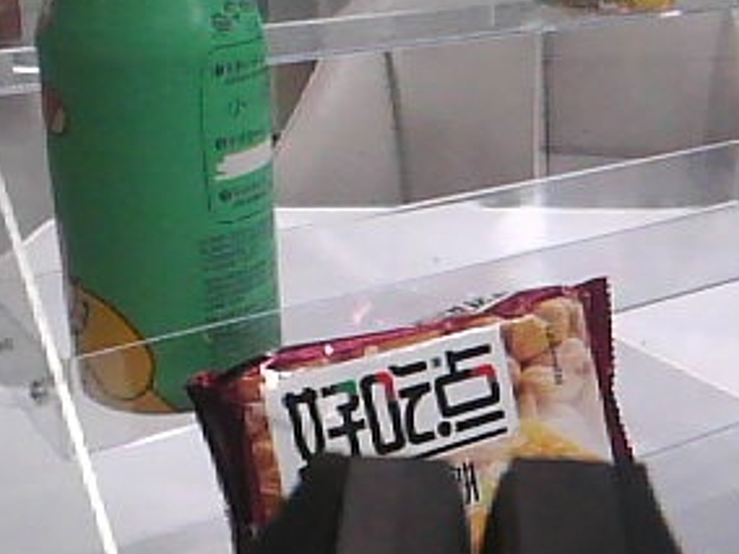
Query: depth from camera for the maroon-edged cracker packet at 430,409
Answer in metres. A rough figure will do.
Result: 0.37 meters.
Query: How much is the distance from the maroon-edged cracker packet at 430,409 to the green bottle at 154,113 (metres)? A rough figure will do.
Result: 0.12 meters.
Query: Tell me the distance from the camera to the green bottle at 154,113. Answer in metres. A rough figure will do.
Result: 0.36 meters.
Query: What's the depth of the spot at pixel 594,521 in this frame (metres)? A rough figure will do.
Result: 0.10 meters.
